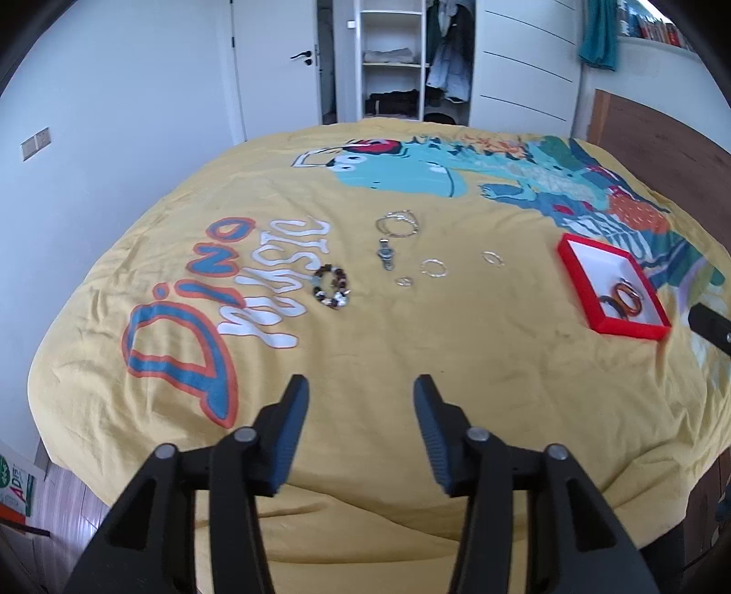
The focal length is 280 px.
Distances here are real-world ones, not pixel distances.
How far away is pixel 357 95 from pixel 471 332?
1.535 meters

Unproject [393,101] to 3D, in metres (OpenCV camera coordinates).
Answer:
(0.195, -1.271, 1.380)

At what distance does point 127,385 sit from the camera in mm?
245

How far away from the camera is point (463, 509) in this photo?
0.583ft

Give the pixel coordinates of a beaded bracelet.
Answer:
[331,287]

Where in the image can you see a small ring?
(403, 281)

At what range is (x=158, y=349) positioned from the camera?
0.280 meters

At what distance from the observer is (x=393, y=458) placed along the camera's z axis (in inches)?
8.35

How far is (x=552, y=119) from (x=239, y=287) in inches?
76.71

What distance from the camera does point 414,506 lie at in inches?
7.21

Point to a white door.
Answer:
(273, 63)

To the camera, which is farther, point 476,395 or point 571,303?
point 571,303

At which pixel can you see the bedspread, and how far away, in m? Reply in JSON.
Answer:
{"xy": [411, 357], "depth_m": 0.287}

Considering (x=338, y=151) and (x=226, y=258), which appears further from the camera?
(x=338, y=151)

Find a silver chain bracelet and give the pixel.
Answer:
(399,223)

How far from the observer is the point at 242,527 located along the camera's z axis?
0.138ft

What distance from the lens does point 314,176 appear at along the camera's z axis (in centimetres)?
62.2

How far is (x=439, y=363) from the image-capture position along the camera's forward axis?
28.1cm

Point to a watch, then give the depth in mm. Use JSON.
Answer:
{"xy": [385, 254], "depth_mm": 417}

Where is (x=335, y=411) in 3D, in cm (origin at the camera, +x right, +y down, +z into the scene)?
(-2.4, 9.3, 24.3)

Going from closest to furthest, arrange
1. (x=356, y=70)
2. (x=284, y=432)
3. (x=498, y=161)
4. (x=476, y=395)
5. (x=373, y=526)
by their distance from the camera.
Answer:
1. (x=284, y=432)
2. (x=373, y=526)
3. (x=476, y=395)
4. (x=498, y=161)
5. (x=356, y=70)

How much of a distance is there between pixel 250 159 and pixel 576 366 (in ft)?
3.293

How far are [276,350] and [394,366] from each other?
0.408ft
